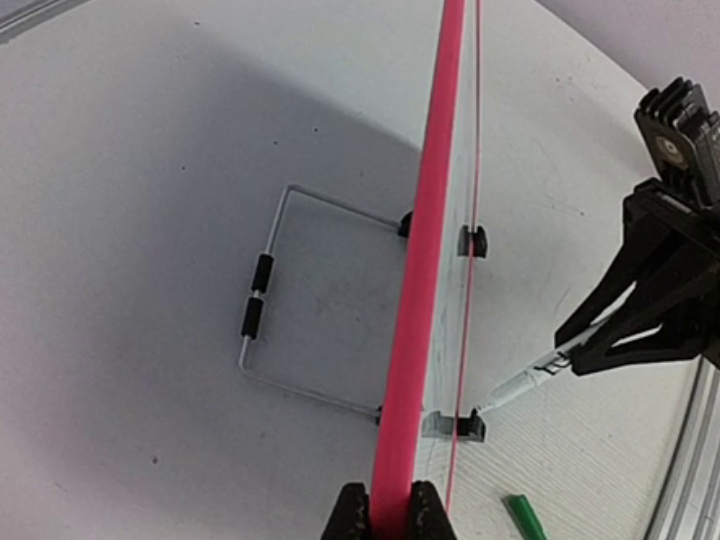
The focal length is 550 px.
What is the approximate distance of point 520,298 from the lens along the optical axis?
449 millimetres

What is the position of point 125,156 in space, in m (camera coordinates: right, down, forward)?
(-0.182, -0.084, 0.397)

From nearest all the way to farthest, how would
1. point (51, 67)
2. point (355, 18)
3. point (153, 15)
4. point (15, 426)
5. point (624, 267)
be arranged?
point (624, 267)
point (15, 426)
point (51, 67)
point (153, 15)
point (355, 18)

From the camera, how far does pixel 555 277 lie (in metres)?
0.472

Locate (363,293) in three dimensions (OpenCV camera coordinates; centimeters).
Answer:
(0.2, 1.7, 40.7)

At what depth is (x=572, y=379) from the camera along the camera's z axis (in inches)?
16.76

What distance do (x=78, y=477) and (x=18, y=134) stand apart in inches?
10.42

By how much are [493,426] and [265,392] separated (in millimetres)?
165

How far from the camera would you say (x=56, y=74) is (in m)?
0.410

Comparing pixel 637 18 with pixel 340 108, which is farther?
pixel 637 18

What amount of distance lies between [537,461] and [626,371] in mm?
132

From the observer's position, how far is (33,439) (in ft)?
0.944

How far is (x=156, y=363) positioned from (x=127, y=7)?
14.05 inches

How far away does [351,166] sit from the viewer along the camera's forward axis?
461 millimetres

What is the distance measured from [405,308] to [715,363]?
23.0 centimetres

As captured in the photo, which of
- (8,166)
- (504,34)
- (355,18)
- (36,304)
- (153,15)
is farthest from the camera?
(504,34)

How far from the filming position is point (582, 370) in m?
0.238

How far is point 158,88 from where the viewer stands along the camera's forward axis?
437 mm

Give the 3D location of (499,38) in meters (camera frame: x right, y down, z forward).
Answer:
(0.174, -0.289, 0.635)

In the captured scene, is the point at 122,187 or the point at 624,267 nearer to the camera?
the point at 624,267

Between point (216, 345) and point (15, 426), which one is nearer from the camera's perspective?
point (15, 426)

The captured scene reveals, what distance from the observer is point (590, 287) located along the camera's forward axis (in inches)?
18.94

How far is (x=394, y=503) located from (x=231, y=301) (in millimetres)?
306
